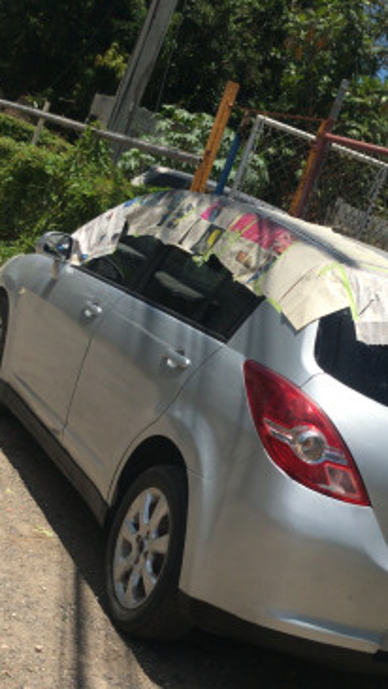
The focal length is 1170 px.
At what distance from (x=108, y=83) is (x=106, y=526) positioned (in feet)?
135

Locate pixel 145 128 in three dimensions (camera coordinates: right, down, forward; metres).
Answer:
(-1.07, -4.85, 26.77)

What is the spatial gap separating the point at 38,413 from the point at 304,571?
2329mm

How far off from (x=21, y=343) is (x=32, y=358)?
230 mm

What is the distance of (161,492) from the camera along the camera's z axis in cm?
434

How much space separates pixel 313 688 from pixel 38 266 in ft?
9.43

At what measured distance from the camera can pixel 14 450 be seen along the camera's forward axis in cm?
635

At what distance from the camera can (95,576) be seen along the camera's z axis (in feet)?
16.4

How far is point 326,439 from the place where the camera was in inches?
152

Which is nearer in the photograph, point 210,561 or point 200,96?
point 210,561

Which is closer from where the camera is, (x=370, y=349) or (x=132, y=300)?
(x=370, y=349)

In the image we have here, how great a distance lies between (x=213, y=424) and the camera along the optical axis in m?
4.15

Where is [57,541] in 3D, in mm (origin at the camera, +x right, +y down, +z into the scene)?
(-614, 886, 5277)

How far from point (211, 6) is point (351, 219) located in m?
31.9

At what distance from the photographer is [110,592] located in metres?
4.59

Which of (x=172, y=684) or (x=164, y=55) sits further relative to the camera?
(x=164, y=55)

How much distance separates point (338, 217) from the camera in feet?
32.6

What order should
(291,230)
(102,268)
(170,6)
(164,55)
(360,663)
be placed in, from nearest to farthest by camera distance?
(360,663) → (291,230) → (102,268) → (170,6) → (164,55)

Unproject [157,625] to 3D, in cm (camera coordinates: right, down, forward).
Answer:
(-13, 103, 425)

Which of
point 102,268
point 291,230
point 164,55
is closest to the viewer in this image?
point 291,230

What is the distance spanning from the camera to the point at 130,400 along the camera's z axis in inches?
189

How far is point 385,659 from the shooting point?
12.9 feet

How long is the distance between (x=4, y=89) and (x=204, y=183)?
39.9 metres
